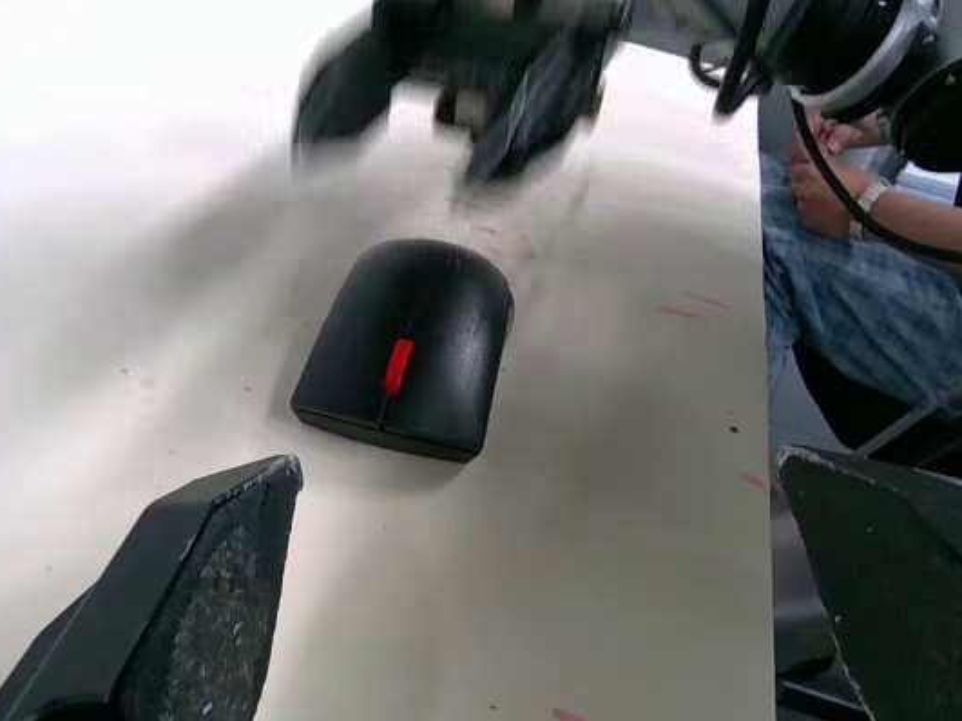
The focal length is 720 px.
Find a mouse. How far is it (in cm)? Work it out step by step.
Location: (403, 366)
Endpoints: (325, 322), (499, 366)
Size in the image = sqrt((499 - 325)^2 + (366 - 322)^2) = 179 px
Real size ≈ 5.6 cm
Depth = focal length * real size / size in the image = 720 * 5.6 / 179 = 22.5 cm
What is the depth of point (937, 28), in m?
0.284
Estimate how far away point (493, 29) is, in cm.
21.9
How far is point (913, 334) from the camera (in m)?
0.907
